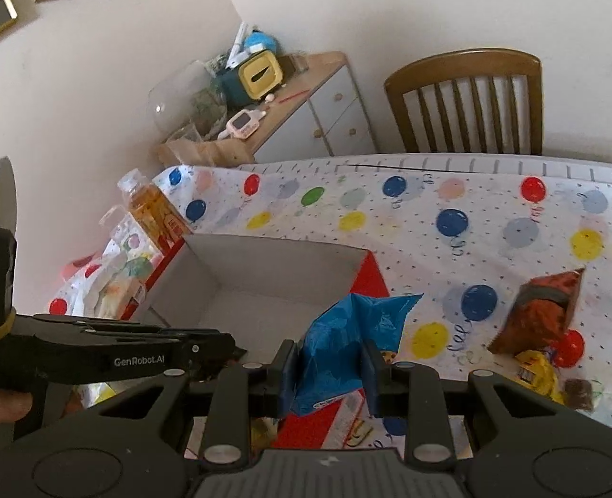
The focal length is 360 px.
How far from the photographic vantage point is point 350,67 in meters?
1.099

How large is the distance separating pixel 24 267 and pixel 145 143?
46.5cm

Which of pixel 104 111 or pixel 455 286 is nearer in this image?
pixel 455 286

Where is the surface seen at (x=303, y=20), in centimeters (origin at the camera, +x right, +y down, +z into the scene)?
(-2.1, -77.4, 103.3)

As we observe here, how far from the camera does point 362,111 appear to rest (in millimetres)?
1179

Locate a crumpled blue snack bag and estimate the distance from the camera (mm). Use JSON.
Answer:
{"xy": [346, 342], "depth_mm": 126}

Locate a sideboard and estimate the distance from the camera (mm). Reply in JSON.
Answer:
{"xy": [294, 108], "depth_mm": 884}

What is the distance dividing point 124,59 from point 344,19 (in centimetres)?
67.5

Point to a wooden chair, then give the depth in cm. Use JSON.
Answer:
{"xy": [467, 65], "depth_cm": 77.7}

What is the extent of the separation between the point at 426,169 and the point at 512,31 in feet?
2.215

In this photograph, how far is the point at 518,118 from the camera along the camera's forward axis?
0.835m

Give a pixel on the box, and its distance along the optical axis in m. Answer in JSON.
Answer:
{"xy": [260, 289], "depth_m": 0.452}

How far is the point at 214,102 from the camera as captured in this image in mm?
947

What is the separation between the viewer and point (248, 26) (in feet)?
3.515

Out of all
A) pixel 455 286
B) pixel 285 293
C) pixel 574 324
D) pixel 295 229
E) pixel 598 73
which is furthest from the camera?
pixel 598 73

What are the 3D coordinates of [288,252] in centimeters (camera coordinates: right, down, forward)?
(-1.7, 0.4, 36.3)

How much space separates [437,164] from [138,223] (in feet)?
1.592

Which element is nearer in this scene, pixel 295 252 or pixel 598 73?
pixel 295 252

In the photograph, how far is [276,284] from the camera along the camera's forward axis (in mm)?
422

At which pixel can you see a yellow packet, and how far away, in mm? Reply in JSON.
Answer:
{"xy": [537, 375], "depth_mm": 221}

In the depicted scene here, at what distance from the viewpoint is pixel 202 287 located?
483 millimetres

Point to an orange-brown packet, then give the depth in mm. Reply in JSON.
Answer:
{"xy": [546, 318], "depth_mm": 227}

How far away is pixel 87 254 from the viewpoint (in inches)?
30.92
